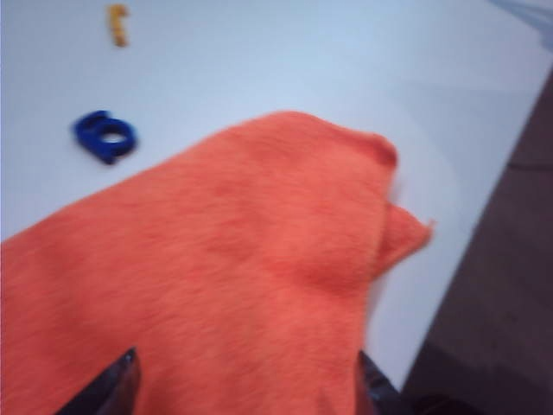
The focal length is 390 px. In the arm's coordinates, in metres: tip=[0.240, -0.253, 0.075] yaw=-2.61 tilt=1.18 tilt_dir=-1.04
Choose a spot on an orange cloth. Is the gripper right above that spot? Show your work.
Orange cloth: pixel (229, 261)
Where the gripper would land: (252, 398)
Offset right in the picture ≈ -0.011 m
Offset up in the picture ≈ 0.045 m
Picture right, in the arm's axes = (cos(yaw), sin(yaw)) = (cos(-2.61), sin(-2.61)) = (-0.862, -0.507)
Picture up, in the arm's axes = (-sin(yaw), cos(yaw)) = (0.507, -0.862)
Move = offset right × picture right + offset up × picture up = -0.011 × (-0.862, -0.507) + 0.045 × (0.507, -0.862) = (0.032, -0.033) m
New position = tip + move = (0.240, -0.253) + (0.032, -0.033) = (0.272, -0.286) m
Distance to move = √(0.032² + (-0.033)²) = 0.046 m
Lined up (within 0.02 m)? 0.046 ≥ 0.02, so no
